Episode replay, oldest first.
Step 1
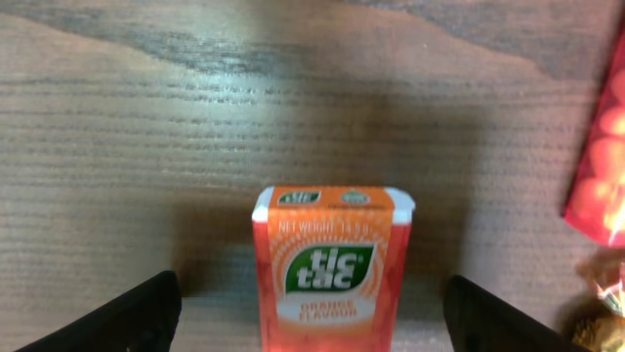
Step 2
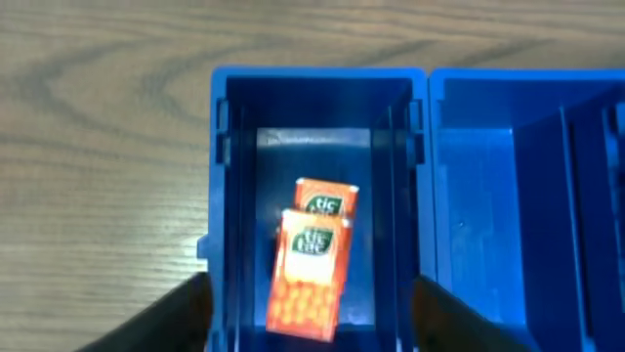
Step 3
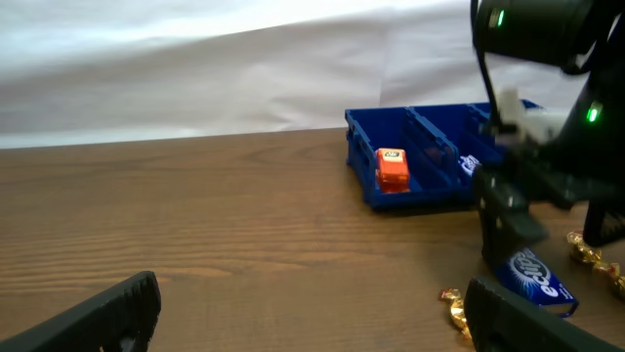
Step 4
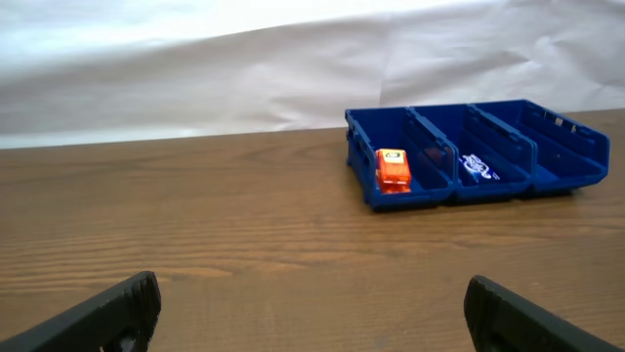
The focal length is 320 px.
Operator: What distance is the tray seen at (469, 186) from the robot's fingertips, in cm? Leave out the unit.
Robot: 34.8
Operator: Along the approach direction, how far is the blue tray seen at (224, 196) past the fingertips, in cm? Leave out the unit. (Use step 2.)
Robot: 4.7
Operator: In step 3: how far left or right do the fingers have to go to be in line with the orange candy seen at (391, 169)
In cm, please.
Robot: right: 9.0
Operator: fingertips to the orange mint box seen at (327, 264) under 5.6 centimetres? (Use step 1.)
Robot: Yes.
